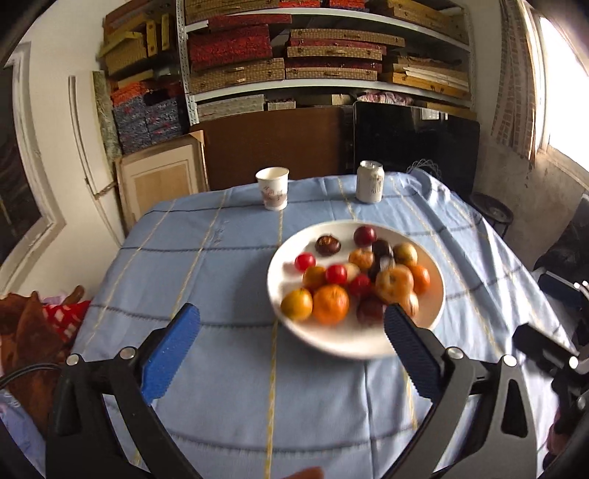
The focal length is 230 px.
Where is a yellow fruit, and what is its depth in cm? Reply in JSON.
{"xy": [297, 303], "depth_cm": 24.8}
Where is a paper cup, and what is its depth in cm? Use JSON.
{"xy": [272, 180], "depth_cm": 46.4}
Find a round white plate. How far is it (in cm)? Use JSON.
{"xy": [348, 340], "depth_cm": 24.6}
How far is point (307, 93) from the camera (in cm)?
114.2
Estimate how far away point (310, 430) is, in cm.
17.4
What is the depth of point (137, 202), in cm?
120.2
